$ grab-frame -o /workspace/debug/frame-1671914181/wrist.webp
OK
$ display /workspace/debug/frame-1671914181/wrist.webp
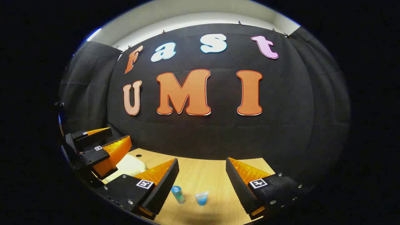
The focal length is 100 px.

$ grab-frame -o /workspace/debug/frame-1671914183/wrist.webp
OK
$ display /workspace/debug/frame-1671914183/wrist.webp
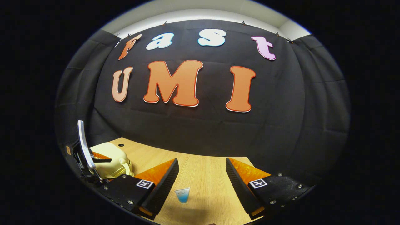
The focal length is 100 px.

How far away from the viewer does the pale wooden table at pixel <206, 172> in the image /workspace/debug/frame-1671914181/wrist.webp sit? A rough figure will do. 49 cm
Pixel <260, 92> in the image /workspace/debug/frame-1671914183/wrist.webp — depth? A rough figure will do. 50 cm
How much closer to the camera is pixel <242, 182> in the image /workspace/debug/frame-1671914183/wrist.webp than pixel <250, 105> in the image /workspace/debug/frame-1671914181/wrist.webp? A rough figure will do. 44 cm
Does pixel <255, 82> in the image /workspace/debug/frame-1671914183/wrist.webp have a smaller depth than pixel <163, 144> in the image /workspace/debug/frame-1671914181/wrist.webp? yes
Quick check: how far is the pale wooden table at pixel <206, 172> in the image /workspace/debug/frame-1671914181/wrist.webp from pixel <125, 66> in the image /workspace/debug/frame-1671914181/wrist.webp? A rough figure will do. 119 cm
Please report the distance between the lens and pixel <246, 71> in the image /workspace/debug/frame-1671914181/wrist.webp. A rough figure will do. 48 cm
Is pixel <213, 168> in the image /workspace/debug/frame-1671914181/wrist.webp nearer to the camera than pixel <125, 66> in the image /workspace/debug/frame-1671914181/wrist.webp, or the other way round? pixel <213, 168> in the image /workspace/debug/frame-1671914181/wrist.webp
